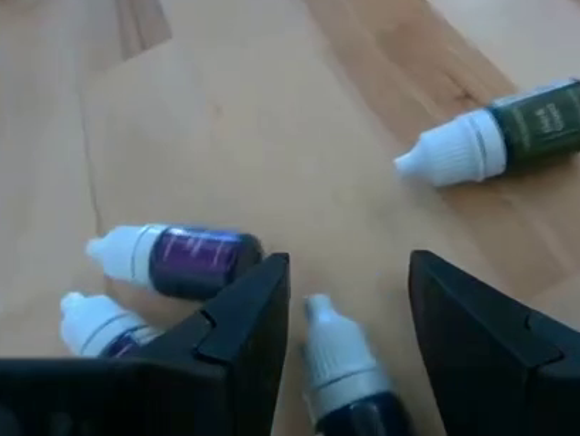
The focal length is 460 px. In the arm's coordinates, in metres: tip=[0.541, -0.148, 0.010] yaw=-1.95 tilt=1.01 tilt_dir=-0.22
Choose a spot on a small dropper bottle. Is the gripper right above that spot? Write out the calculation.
Small dropper bottle: at (336, 375)
Where the gripper would land: (357, 286)
Offset right in the image ≈ -0.005 m
Offset up in the image ≈ -0.023 m
Image right, in the arm's axes = (cos(yaw), sin(yaw)) = (cos(-1.95), sin(-1.95)) = (-0.370, -0.929)
Image up, in the arm's axes = (-sin(yaw), cos(yaw)) = (0.929, -0.370)
Move = offset right · image right + offset up · image up = -0.005 · (-0.370, -0.929) + (-0.023) · (0.929, -0.370) = (-0.020, 0.013) m
Goal = tip + move = (0.541, -0.148) + (-0.020, 0.013) = (0.521, -0.135) m
Length of the move = √((-0.020)² + 0.013²) = 0.024 m
Lined up (within 0.02 m)? 0.024 ≥ 0.02, so no
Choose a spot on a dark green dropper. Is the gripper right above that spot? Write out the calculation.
Dark green dropper: at (509, 135)
Where the gripper would land: (357, 286)
Offset right in the image ≈ 0.041 m
Offset up in the image ≈ 0.026 m
Image right, in the arm's axes = (cos(yaw), sin(yaw)) = (cos(-1.95), sin(-1.95)) = (-0.370, -0.929)
Image up, in the arm's axes = (-sin(yaw), cos(yaw)) = (0.929, -0.370)
Move = offset right · image right + offset up · image up = 0.041 · (-0.370, -0.929) + 0.026 · (0.929, -0.370) = (0.009, -0.048) m
Goal = tip + move = (0.541, -0.148) + (0.009, -0.048) = (0.550, -0.196) m
Length of the move = √(0.009² + (-0.048)²) = 0.049 m
Lined up (within 0.02 m)? 0.049 ≥ 0.02, so no
